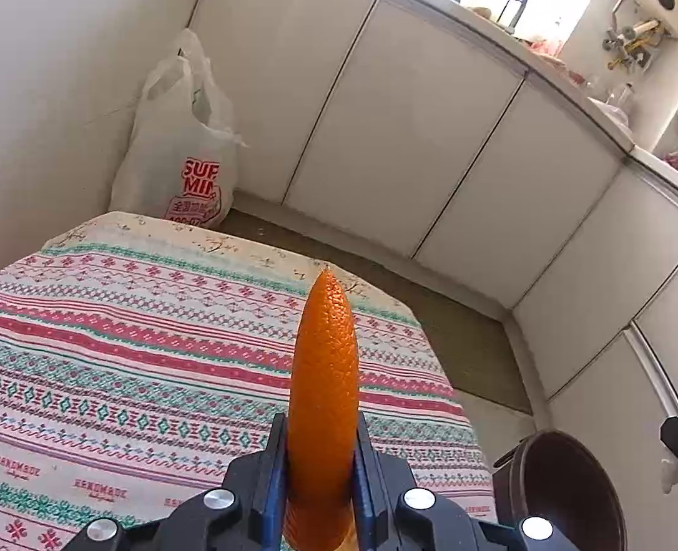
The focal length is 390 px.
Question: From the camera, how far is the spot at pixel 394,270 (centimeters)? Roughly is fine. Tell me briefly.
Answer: 118 cm from the camera.

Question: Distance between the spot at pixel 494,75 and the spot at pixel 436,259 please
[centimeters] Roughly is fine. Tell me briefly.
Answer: About 57 cm, straight-line.

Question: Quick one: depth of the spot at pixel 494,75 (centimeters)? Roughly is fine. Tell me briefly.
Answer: About 82 cm from the camera.

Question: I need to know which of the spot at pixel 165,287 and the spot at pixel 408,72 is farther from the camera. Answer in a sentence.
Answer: The spot at pixel 408,72, it's more distant.

